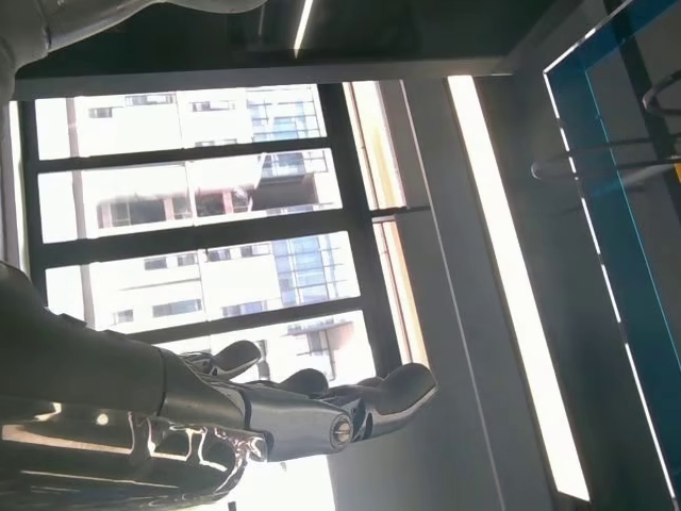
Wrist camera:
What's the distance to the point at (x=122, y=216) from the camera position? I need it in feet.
8.9
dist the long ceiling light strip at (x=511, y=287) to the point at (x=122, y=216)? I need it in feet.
7.2
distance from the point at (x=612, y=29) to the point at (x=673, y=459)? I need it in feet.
4.8
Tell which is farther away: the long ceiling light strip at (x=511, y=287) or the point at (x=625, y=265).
long ceiling light strip at (x=511, y=287)
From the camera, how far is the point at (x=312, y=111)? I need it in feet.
10.3
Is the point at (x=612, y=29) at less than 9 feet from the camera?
yep
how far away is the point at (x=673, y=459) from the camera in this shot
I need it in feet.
4.8
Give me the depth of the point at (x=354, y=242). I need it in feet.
9.9
